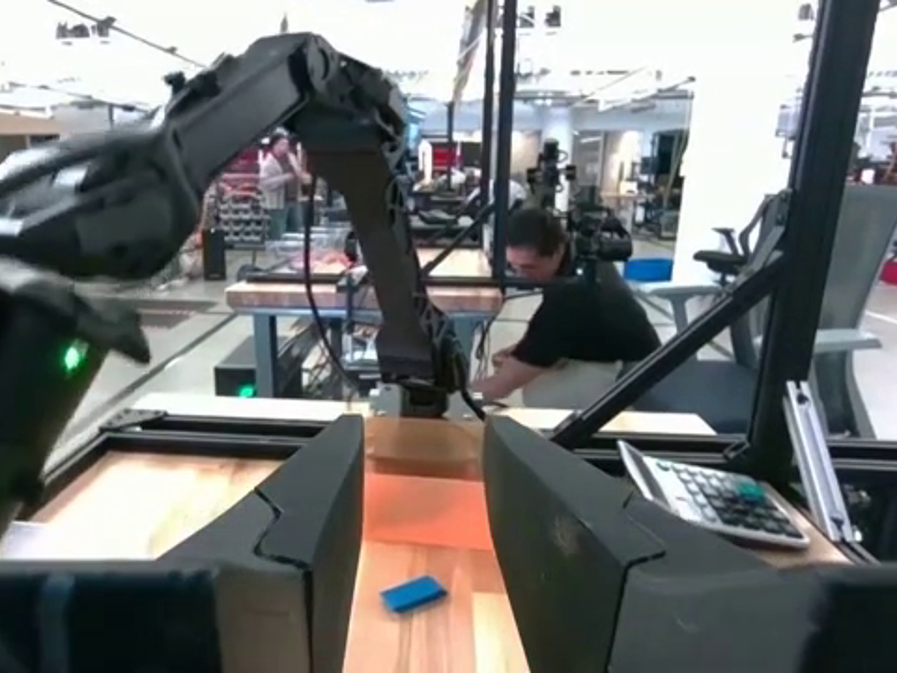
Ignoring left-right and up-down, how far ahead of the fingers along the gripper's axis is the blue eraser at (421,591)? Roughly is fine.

27 centimetres

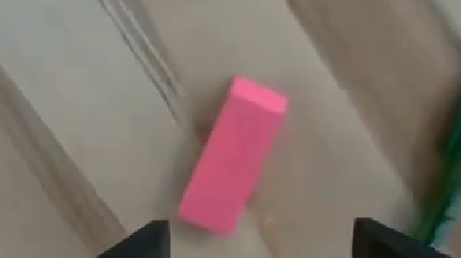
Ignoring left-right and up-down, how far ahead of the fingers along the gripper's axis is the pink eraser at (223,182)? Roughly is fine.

4 centimetres

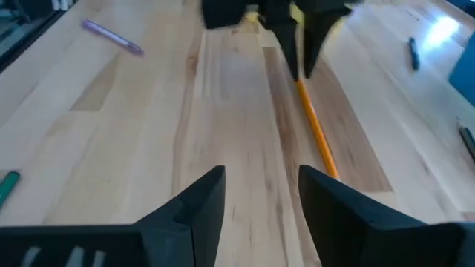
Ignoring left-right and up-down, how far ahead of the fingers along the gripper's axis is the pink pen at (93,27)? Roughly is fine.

29 centimetres

